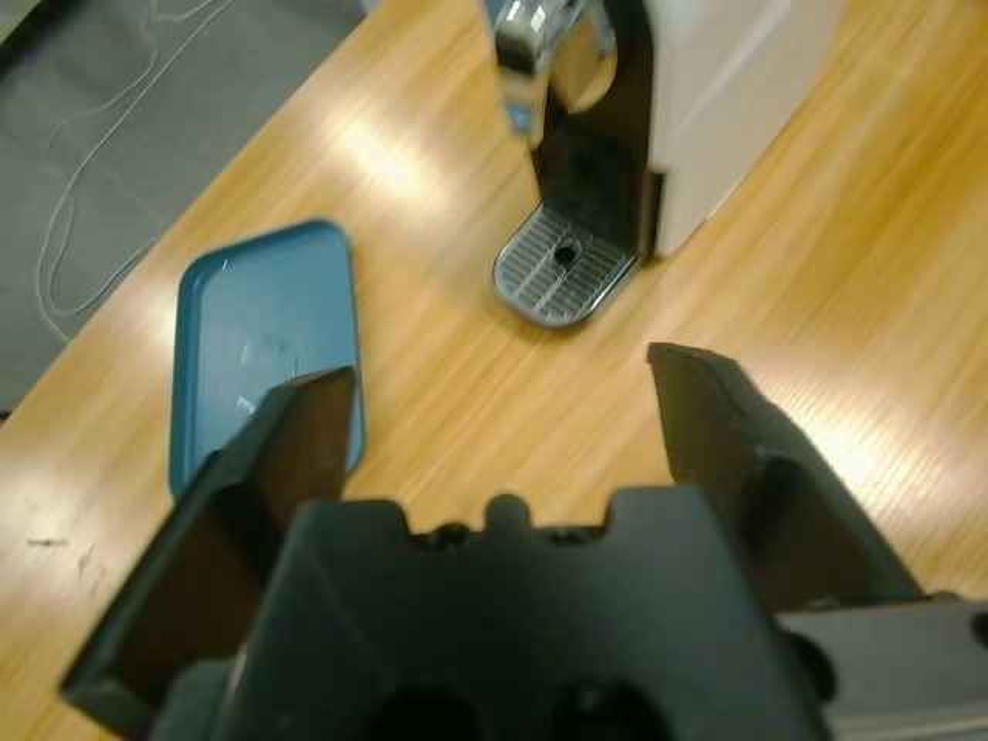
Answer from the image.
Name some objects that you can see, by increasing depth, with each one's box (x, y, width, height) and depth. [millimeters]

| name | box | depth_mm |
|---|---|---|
| white coffee machine | [486, 0, 357, 327] | 201 |
| blue tray | [168, 221, 196, 275] | 401 |

